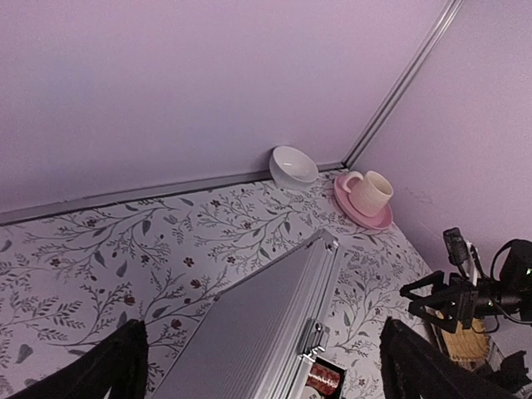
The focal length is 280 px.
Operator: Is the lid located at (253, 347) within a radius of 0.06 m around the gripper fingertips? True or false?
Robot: False.
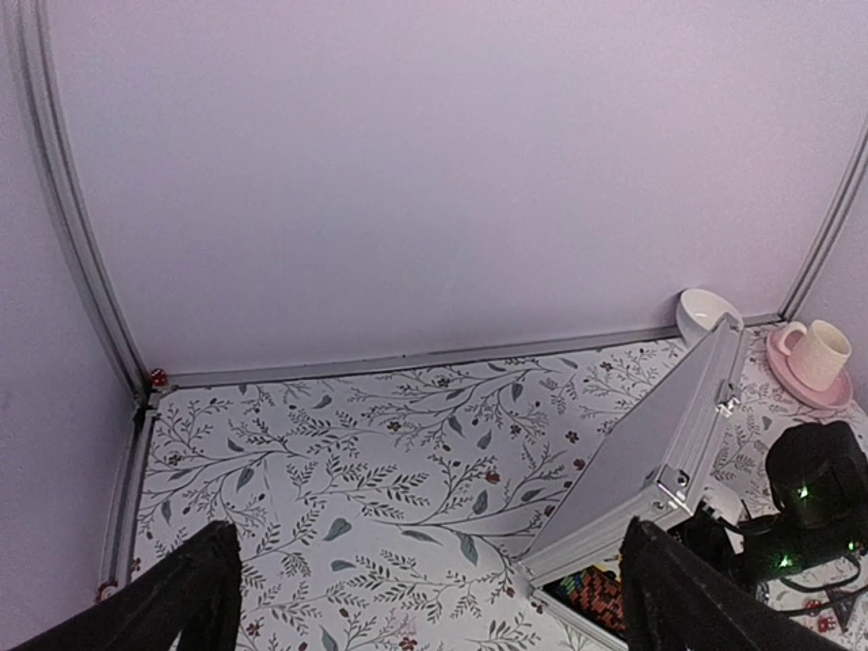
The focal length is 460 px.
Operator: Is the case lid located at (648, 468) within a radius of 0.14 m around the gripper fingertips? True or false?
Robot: False.
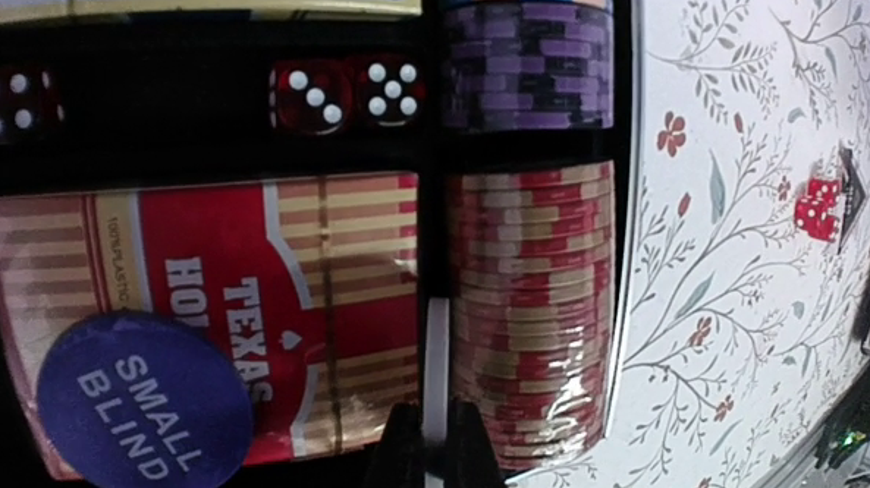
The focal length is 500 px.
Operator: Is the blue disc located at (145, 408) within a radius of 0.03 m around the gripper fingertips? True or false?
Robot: False.
